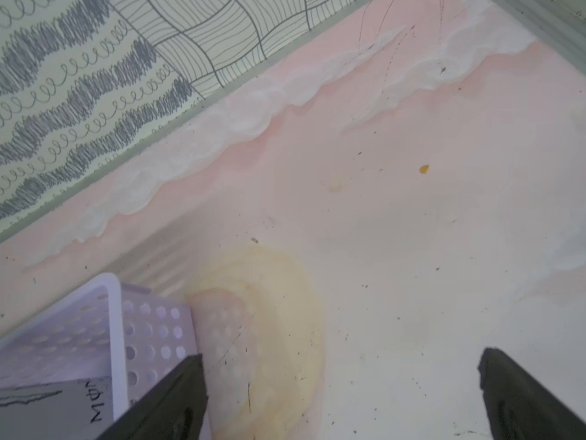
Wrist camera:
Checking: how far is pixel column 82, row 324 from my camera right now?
26.9 cm
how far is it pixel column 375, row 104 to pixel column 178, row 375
26.3 cm
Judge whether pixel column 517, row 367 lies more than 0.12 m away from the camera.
nope
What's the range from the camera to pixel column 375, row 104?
27.8 cm
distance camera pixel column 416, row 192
23.3 cm
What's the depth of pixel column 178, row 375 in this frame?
9.2 cm
